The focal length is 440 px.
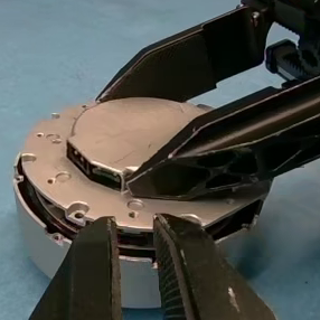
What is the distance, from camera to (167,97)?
0.183m

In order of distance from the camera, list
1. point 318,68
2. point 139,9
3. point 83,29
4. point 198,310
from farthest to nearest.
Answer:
point 139,9 > point 83,29 > point 318,68 > point 198,310

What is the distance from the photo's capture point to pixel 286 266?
18.8cm

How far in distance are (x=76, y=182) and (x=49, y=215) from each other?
0.014m

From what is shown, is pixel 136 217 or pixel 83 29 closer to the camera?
pixel 136 217

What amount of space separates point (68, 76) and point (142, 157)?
0.172m

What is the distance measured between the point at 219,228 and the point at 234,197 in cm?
1.1

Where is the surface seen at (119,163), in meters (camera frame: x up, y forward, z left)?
(-0.001, 0.144, 0.013)

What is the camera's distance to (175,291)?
7.6cm

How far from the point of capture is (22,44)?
337mm

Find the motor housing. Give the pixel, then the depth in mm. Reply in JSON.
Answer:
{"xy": [45, 244], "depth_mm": 144}

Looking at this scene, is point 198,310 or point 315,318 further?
point 315,318

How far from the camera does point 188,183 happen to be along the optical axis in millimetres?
137

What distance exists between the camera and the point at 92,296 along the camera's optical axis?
2.69 inches

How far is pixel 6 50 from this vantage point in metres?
0.325

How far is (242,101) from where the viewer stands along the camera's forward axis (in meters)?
0.136

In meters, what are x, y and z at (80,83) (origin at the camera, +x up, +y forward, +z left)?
(0.052, 0.294, 0.054)

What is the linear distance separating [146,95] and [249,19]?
0.049m
